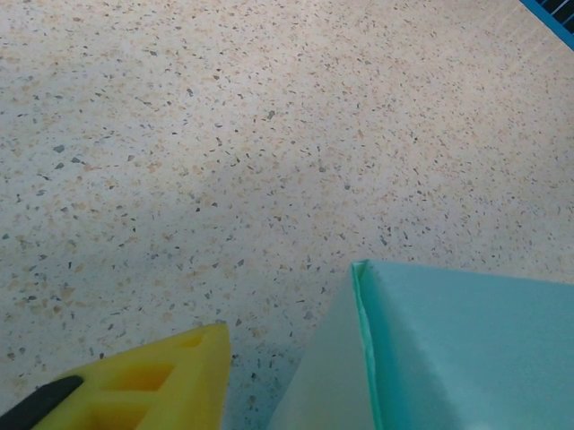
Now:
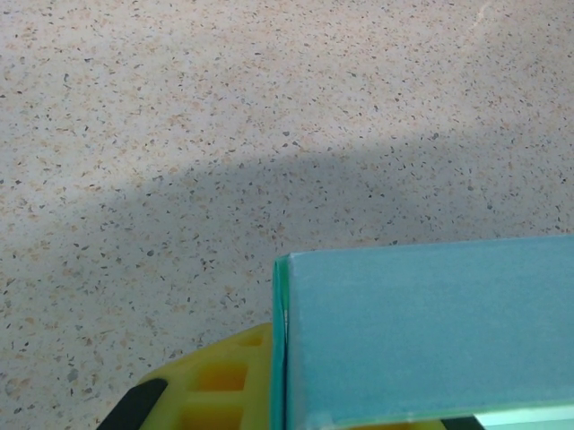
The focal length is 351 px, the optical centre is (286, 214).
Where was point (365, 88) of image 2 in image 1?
[171, 68]
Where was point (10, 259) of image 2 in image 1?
out of view
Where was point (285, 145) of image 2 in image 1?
[59, 165]
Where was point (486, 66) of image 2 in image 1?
[316, 26]
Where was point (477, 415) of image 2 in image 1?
moved
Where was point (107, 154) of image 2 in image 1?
out of view
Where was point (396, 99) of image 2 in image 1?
[216, 77]
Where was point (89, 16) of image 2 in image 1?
out of view
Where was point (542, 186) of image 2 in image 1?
[396, 150]
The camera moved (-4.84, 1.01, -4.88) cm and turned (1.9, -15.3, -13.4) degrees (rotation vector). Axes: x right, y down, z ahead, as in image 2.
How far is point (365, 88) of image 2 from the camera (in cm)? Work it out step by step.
Match in image 1: (171, 68)
Lens distortion: small
With the camera's turn undone = (171, 68) rotated by (-1.9, 15.3, 13.4) degrees = (302, 76)
Parallax in x = 302 - 365 = -63 px
Pixels from centre = 302 - 286 = 16 px
Depth = (focal length * move right - pixels from centre * move ahead) / parallax = (351 * (-4.84) - 16 * (-4.88)) / (-63) = (-1698.84 - (-78.08)) / (-63) = -1620.76 / (-63) = 25.7 cm
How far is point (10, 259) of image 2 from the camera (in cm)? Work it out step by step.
Match in image 1: out of view, so can't triangulate
Depth ~ 16.7 cm
